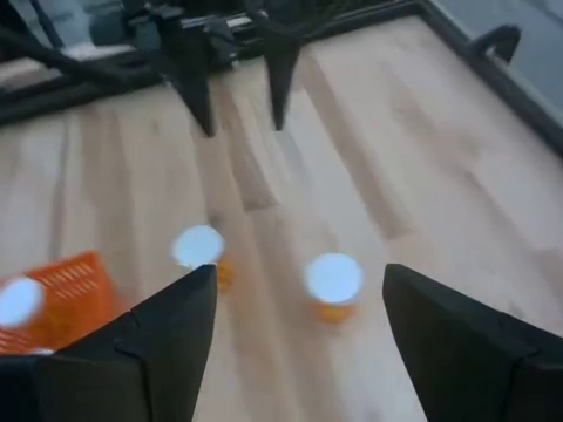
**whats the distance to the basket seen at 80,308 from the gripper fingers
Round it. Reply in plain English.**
The basket is 36 centimeters away.

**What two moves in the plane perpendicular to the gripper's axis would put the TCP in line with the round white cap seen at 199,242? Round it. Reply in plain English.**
Move 7 centimeters to the left and 9 centimeters down.

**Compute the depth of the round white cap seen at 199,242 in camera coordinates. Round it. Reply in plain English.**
It's 35 centimeters away.

